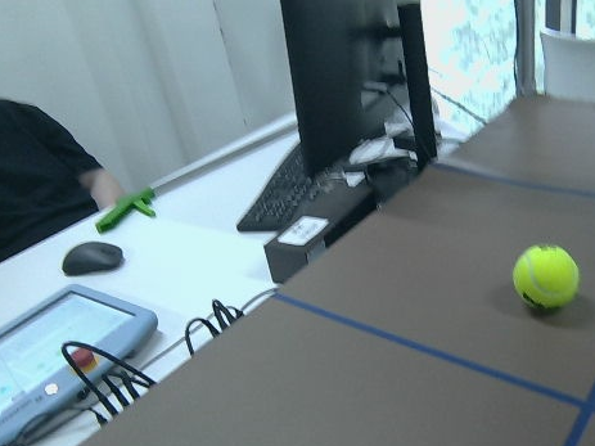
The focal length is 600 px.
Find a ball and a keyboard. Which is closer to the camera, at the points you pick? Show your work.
Ball: at (545, 273), depth ≈ 62.5 cm
Keyboard: at (291, 187), depth ≈ 123.7 cm
Depths: 62.5 < 123.7
Answer: ball
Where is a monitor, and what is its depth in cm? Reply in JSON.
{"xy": [348, 41], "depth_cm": 97.9}
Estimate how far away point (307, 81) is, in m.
0.888
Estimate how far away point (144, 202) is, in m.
1.270
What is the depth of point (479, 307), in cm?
67.8
